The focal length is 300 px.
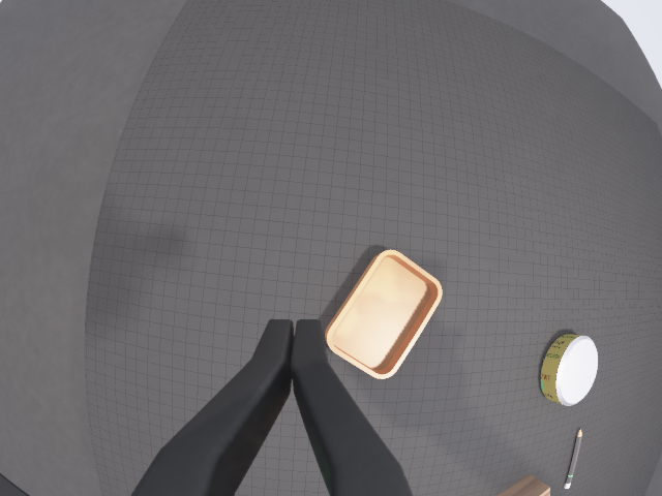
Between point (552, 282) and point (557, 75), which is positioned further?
point (557, 75)

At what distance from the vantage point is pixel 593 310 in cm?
29.4

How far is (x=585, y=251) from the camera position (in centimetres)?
30.5

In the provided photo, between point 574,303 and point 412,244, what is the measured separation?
244mm

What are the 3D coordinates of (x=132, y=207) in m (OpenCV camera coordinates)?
(-0.197, -0.041, 0.254)

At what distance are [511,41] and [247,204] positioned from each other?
0.489 meters

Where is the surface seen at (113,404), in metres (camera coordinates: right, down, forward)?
(-0.220, 0.159, 0.221)

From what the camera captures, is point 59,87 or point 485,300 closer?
point 485,300

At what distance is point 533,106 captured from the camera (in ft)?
1.089

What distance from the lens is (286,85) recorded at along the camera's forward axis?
0.291 metres

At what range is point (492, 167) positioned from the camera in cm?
30.3

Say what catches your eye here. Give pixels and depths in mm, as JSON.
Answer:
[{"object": "can", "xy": [569, 369], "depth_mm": 241}, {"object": "tray", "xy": [384, 314], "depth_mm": 262}, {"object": "pencil", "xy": [573, 459], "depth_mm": 252}]

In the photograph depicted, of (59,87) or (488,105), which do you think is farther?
(59,87)

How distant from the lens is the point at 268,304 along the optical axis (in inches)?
10.07

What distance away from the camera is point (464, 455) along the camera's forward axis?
0.250 metres

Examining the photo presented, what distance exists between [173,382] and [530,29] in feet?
8.904

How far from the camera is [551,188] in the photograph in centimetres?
31.2

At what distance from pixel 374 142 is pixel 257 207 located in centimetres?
13.4
